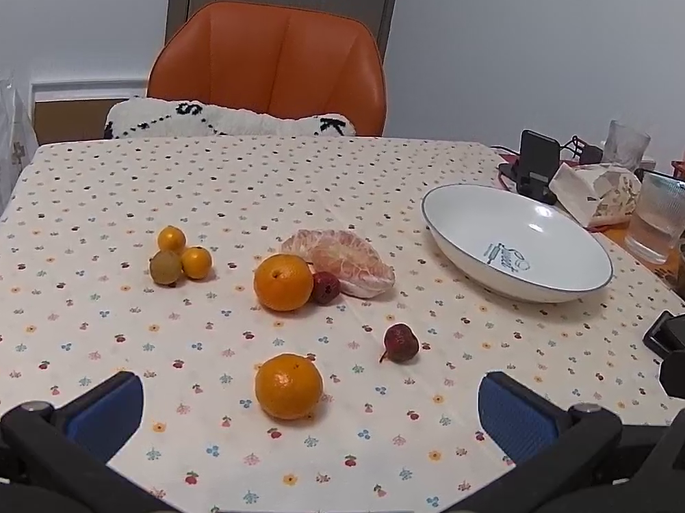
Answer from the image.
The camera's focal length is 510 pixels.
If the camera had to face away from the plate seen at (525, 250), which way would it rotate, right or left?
left
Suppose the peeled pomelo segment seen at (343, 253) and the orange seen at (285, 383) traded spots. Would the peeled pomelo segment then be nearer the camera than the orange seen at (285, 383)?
yes
